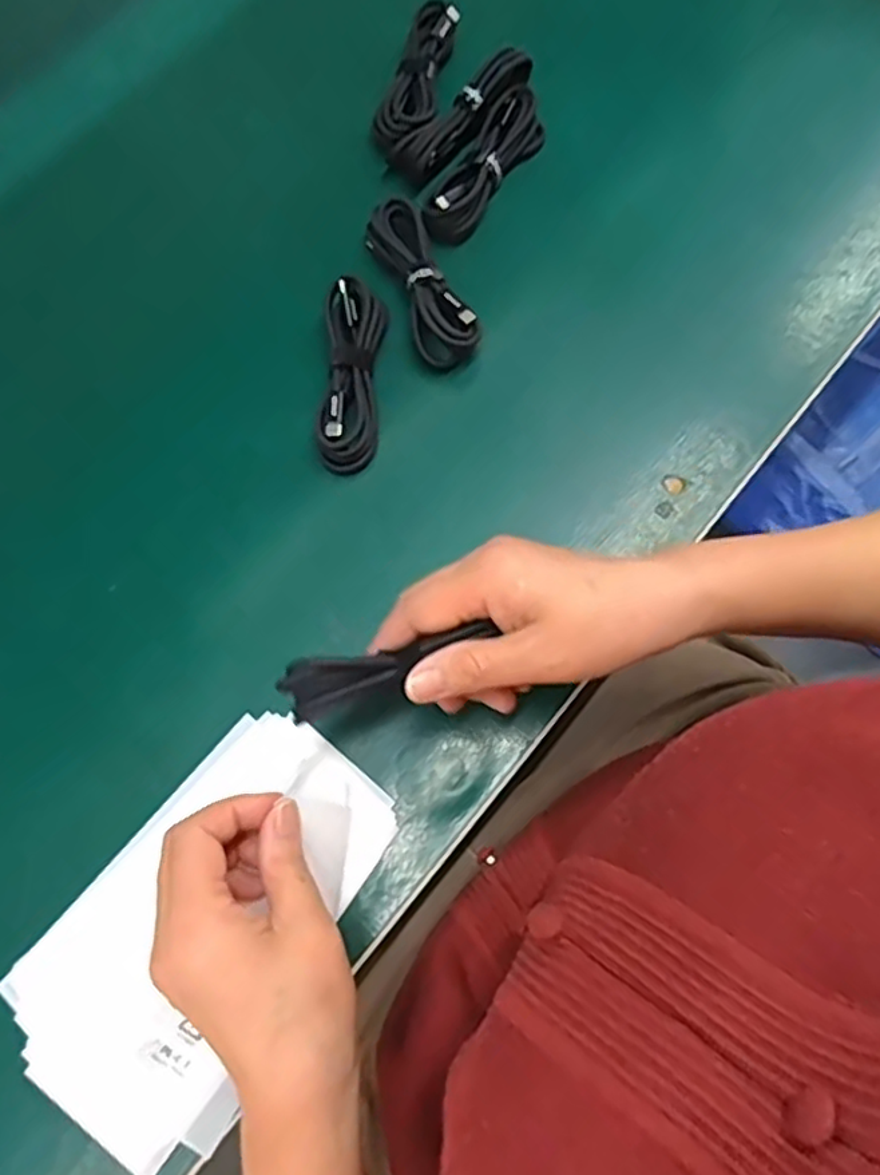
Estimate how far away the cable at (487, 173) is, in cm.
47.5
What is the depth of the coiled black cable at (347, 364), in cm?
43.2
